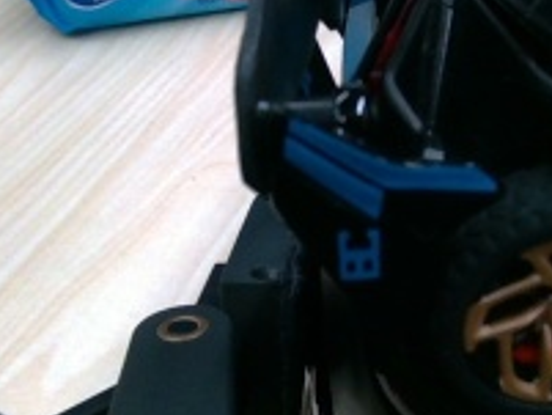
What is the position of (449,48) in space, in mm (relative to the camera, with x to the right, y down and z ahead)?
(19, -17, 61)

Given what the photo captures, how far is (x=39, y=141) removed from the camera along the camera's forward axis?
0.891 feet

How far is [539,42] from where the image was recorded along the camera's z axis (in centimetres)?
6.0

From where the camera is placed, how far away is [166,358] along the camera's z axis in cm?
7.0

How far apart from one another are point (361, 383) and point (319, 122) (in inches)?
1.35

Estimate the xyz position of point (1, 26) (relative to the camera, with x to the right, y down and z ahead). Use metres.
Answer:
(-0.141, -0.095, 0.329)

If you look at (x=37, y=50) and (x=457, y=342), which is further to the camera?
(x=37, y=50)

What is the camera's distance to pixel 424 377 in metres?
0.06

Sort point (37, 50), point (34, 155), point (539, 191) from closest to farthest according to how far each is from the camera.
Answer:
point (539, 191) → point (34, 155) → point (37, 50)

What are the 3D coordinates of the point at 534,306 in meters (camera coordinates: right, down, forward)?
(0.026, 0.010, 0.058)

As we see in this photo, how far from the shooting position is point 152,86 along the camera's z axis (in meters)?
0.29

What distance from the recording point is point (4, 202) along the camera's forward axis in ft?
0.82

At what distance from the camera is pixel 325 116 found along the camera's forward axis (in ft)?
0.20

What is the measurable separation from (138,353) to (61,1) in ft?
0.88

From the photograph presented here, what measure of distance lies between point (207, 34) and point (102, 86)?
59mm

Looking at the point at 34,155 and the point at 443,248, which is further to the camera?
the point at 34,155

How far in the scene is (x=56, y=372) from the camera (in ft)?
0.67

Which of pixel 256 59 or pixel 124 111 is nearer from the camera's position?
pixel 256 59

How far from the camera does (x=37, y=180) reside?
0.843ft

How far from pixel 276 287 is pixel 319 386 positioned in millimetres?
18

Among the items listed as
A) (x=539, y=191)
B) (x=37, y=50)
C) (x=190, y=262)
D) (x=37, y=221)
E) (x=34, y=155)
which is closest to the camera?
(x=539, y=191)

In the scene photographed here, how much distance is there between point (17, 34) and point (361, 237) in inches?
12.25
